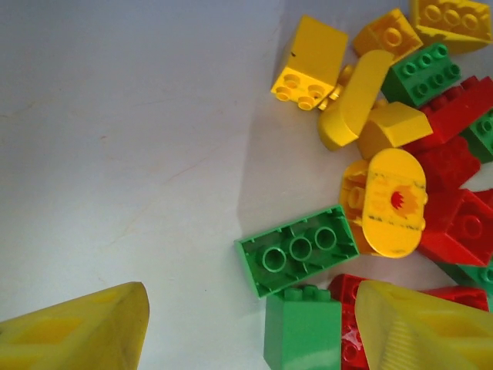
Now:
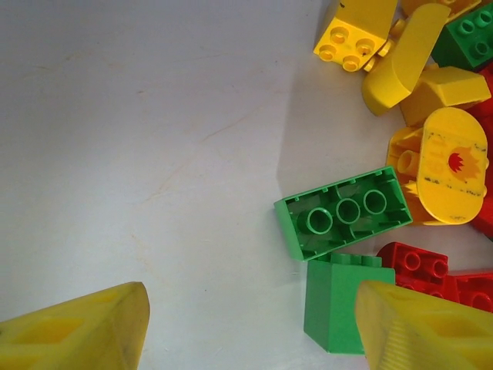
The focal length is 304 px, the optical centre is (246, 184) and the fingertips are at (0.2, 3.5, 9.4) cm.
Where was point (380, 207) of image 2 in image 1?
[330, 243]
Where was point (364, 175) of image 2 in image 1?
[315, 215]
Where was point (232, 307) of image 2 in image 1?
[196, 340]
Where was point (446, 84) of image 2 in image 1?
[391, 126]
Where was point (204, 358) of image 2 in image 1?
out of view
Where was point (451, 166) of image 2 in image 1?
[392, 204]
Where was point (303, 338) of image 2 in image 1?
[263, 366]
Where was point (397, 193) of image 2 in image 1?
[346, 229]
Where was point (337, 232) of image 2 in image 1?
[292, 266]
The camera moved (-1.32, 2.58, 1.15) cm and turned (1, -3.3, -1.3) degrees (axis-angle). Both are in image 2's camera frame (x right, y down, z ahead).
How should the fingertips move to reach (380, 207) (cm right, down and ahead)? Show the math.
Same point in image 1: (330, 243)
Lens distortion: small
Without the rotation = (330, 243) rotated by (-1, 3.3, 1.3) degrees = (348, 252)
Shift in y = 252 − 207 = 45 px
Pixels from centre = 252 − 184 = 68 px
Depth = (focal length × move down − pixels from centre × move ahead) ÷ shift = (304 × 2.58 − 68 × 1.15) ÷ 45 = (784.32 − 78.2) ÷ 45 = 706.12 ÷ 45 = 15.7 cm
Right of the camera = (x − centre x) × depth ÷ focal length = (380 − 246) × 15.7 ÷ 304 = 6.9 cm
Down from the camera = (y − centre y) × depth ÷ focal length = (207 − 184) × 15.7 ÷ 304 = 1.2 cm
From the fingertips = (right, down, depth) − fingertips = (6.9, 1.2, 15.7) − (0.2, 3.5, 9.4) = (6.7, -2.3, 6.3) cm
Would the fingertips close on that exact spot? no
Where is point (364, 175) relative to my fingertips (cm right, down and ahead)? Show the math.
Same point in image 1: (315, 215)
Lens distortion: small
Without the rotation = (315, 215) rotated by (-1, 3.3, 1.3) degrees = (333, 223)
Shift in y = 223 − 175 = 48 px
Pixels from centre = 223 − 184 = 39 px
Depth = (focal length × move down − pixels from centre × move ahead) ÷ shift = (304 × 2.58 − 39 × 1.15) ÷ 48 = (784.32 − 44.85) ÷ 48 = 739.47 ÷ 48 = 15.4 cm
Right of the camera = (x − centre x) × depth ÷ focal length = (364 − 246) × 15.4 ÷ 304 = 6.0 cm
Down from the camera = (y − centre y) × depth ÷ focal length = (175 − 184) × 15.4 ÷ 304 = -0.5 cm
From the fingertips = (right, down, depth) − fingertips = (6.0, -0.5, 15.4) − (0.2, 3.5, 9.4) = (5.8, -4.0, 6.0) cm
Would the fingertips close on that exact spot? no
